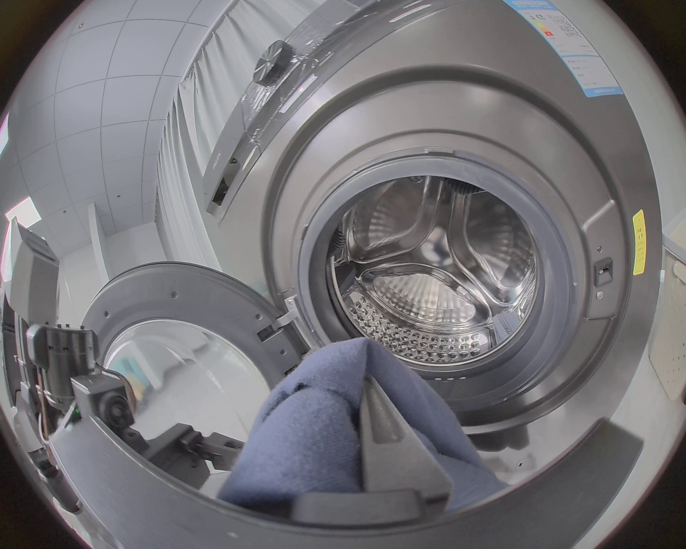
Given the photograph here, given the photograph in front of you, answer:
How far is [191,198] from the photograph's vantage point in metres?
1.13

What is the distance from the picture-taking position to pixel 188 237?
136.9cm

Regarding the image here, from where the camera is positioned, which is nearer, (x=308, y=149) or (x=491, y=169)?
(x=491, y=169)

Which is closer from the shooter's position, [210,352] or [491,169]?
[491,169]

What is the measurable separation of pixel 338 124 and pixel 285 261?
0.627 feet

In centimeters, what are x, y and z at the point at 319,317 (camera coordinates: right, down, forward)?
(-3.6, 6.7, 27.4)

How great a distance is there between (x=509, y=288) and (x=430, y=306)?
211mm

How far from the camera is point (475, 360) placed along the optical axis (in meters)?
0.24

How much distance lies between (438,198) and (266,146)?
0.35m

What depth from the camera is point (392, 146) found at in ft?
0.45

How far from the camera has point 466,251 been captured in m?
0.37

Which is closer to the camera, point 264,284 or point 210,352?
point 210,352

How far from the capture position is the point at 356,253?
0.54m

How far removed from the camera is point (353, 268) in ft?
1.80

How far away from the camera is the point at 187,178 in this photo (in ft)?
3.55

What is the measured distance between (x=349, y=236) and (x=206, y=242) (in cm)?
126.1

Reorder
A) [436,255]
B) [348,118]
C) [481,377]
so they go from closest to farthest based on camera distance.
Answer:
[348,118]
[481,377]
[436,255]

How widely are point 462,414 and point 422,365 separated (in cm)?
10.8

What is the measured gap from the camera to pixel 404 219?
430 millimetres

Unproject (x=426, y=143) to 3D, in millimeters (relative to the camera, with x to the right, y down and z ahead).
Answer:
(67, -105, 122)

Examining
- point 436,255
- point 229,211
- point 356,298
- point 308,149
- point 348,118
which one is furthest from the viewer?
point 356,298

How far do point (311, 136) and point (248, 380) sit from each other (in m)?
0.34

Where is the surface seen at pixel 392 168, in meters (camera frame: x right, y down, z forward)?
(0.041, -0.088, 0.139)
